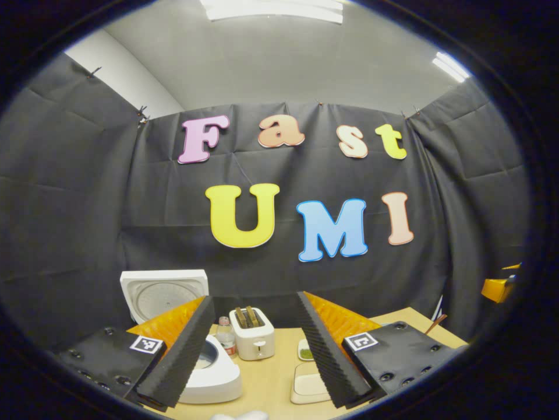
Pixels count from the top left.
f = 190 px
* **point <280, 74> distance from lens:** 1714 mm
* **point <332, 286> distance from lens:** 885 mm
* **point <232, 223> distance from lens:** 893 mm
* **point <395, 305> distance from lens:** 869 mm
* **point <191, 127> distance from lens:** 968 mm
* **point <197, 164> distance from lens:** 933 mm
